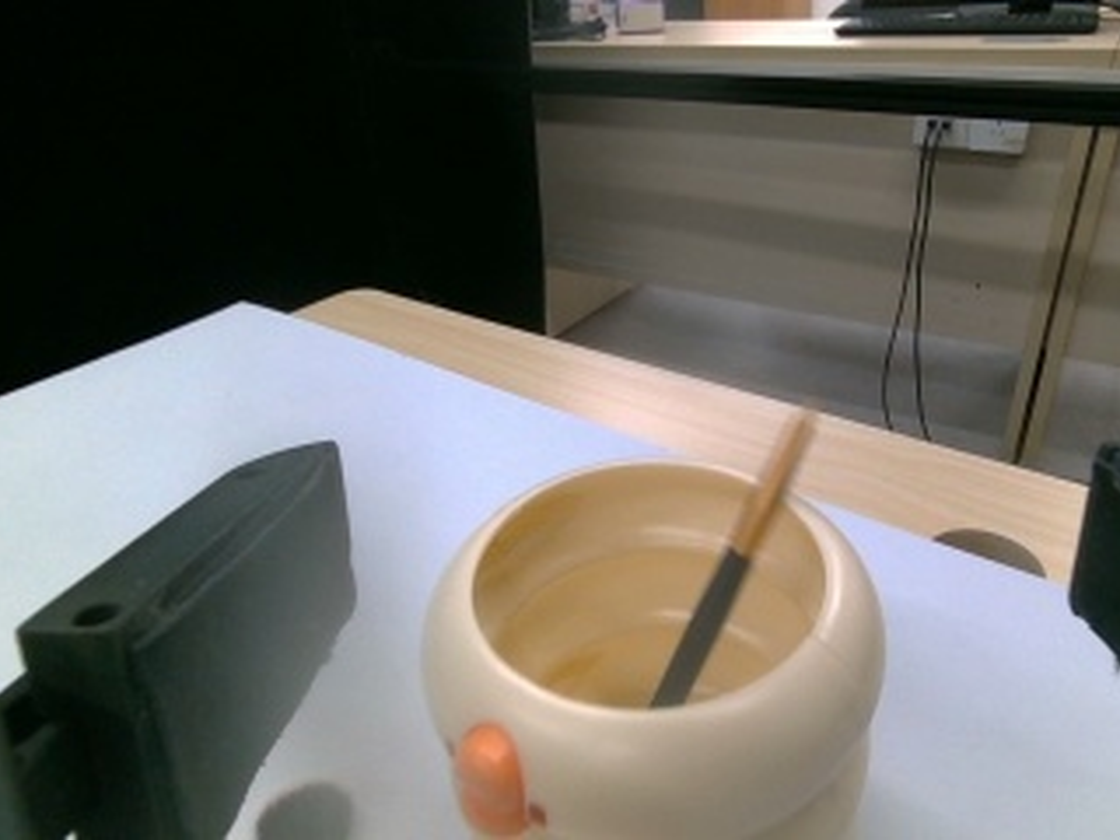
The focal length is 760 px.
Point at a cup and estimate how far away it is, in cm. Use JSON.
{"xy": [575, 579], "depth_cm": 21.0}
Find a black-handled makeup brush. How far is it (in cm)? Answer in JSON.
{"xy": [764, 498], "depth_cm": 18.6}
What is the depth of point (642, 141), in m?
1.567
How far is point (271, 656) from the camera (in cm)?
7.2
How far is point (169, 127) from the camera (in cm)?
120.4
